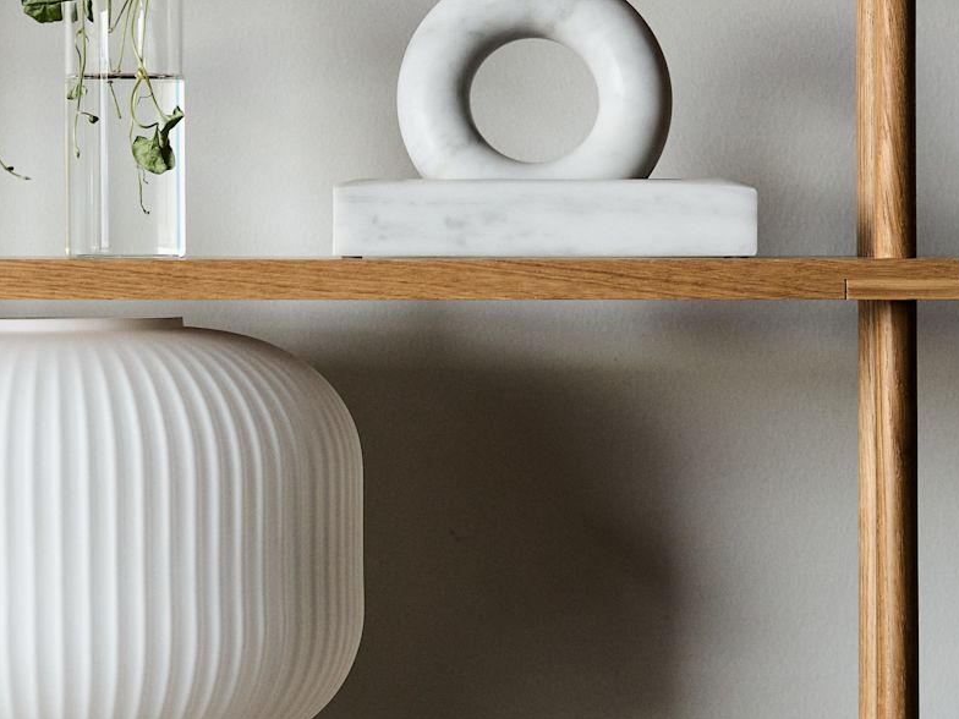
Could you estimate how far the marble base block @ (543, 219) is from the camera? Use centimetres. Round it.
170 cm
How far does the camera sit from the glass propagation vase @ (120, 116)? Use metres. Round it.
1.74 m
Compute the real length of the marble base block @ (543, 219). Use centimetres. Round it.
20 cm
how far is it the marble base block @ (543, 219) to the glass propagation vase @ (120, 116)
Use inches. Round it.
8 in
